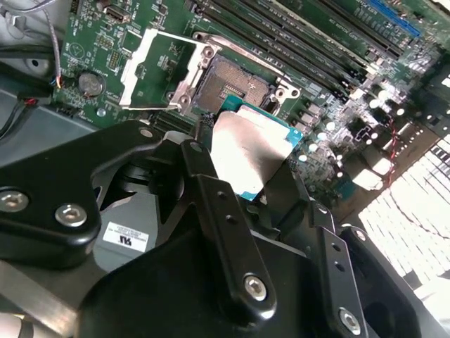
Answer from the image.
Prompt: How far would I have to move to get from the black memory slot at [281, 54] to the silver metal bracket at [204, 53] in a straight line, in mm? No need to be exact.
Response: 62 mm

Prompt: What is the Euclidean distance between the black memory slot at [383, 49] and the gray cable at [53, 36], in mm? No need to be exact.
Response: 254 mm

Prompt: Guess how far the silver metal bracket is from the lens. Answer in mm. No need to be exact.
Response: 222 mm

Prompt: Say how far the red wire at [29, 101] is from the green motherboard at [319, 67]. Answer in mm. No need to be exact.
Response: 244 mm

